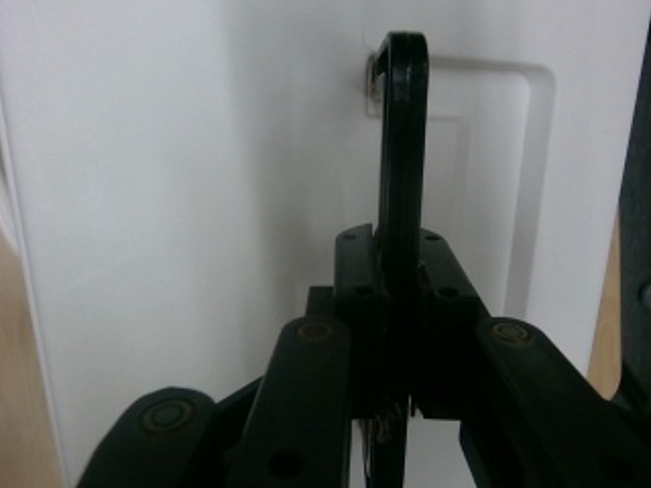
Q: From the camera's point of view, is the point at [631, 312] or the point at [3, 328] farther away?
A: The point at [631, 312]
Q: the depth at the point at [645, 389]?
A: 139 centimetres
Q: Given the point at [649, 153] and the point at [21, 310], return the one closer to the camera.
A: The point at [21, 310]
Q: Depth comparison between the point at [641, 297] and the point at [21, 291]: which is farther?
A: The point at [641, 297]
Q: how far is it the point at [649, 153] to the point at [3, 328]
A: 147 centimetres
